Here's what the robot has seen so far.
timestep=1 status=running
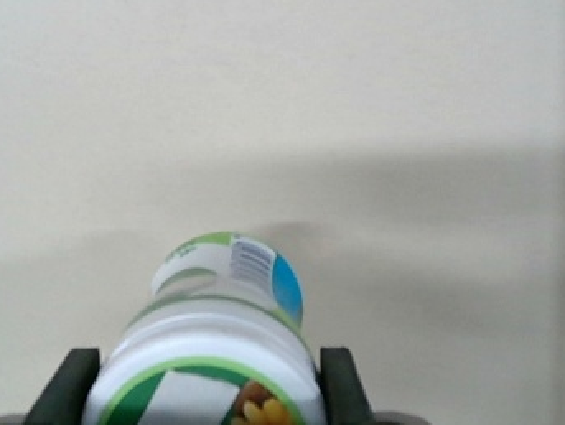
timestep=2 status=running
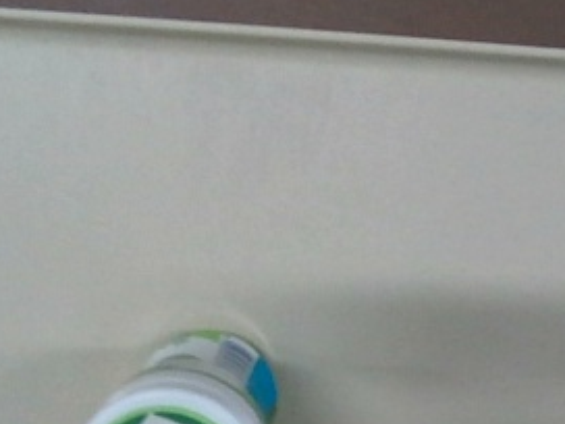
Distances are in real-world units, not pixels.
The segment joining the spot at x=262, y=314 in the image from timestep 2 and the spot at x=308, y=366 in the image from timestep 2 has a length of 26 mm.
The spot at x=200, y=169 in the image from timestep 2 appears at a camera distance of 295 mm.
